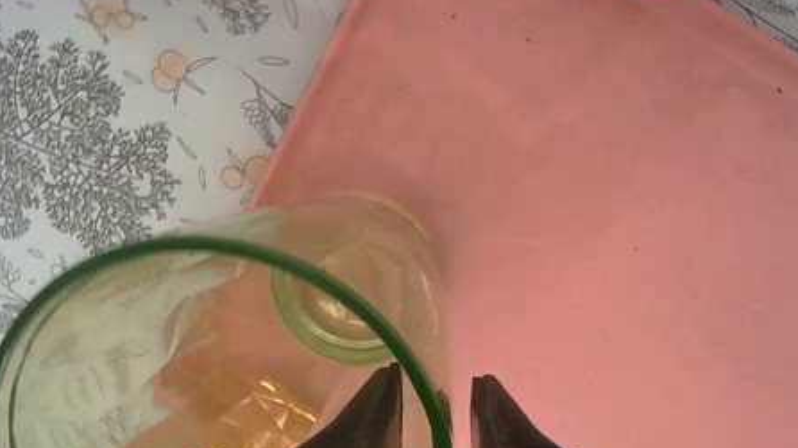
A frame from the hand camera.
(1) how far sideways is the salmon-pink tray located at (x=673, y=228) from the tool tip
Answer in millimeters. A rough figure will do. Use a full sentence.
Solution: Laterally, the salmon-pink tray located at (x=673, y=228) lies away from the gripper tips by 80 mm to the right.
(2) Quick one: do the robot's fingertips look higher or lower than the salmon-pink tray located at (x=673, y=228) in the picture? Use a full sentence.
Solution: In the picture, the robot's fingertips appear lower than the salmon-pink tray located at (x=673, y=228).
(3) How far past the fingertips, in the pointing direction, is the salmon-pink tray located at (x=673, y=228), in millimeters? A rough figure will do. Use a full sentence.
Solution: Projected onto the approach axis, the distance from the fingertips to the salmon-pink tray located at (x=673, y=228) comes to 92 mm.
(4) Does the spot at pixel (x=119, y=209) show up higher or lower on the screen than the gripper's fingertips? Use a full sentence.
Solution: In the photo, the spot at pixel (x=119, y=209) appears higher than the gripper's fingertips.
